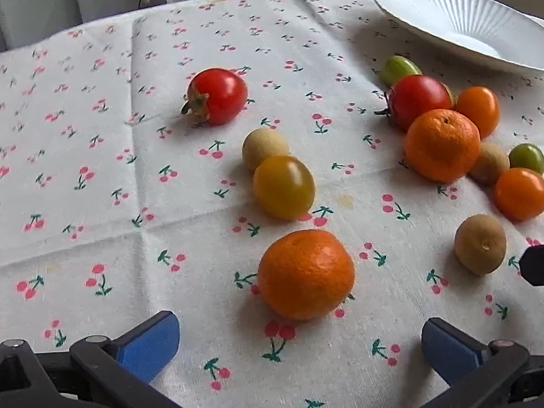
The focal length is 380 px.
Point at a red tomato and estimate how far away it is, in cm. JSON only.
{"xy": [216, 92], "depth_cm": 21.8}
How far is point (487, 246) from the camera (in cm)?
16.1
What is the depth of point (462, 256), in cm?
16.9
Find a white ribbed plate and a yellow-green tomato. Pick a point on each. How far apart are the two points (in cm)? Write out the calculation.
White ribbed plate: at (471, 25), depth ≈ 35.7 cm
Yellow-green tomato: at (282, 181), depth ≈ 17.6 cm
Offset in the image plane ≈ 28.9 cm
Depth offset = 35.7 - 17.6 = 18.1 cm
Total distance = √(offset in the image plane² + depth offset²) = √(28.9² + 18.1²) = 34.1 cm
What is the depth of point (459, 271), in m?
0.174
